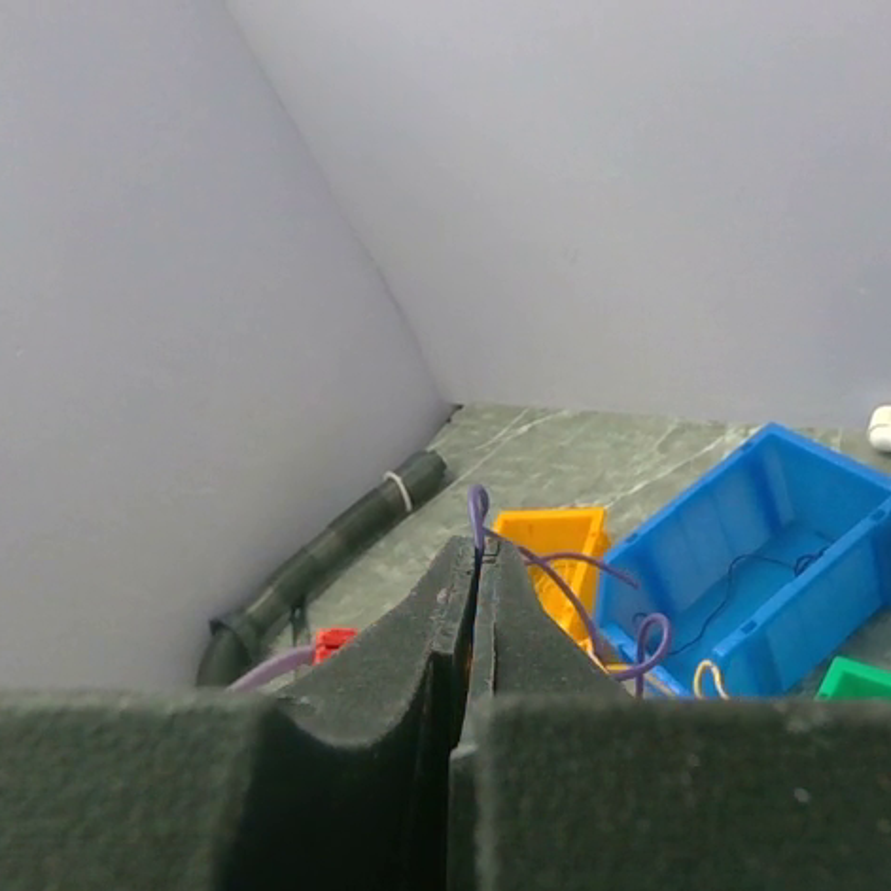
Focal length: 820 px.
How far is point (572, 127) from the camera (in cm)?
80.0
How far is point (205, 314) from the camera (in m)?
0.927
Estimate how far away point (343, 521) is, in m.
1.011
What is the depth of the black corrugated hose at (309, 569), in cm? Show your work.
Real span: about 37.8 cm
Opposite edges: (198, 675), (434, 452)
Span in the image = sqrt((434 - 198)^2 + (675 - 452)^2) = 325 px
Depth = focal length * real span / span in the image = 820 * 37.8 / 325 = 95.4 cm
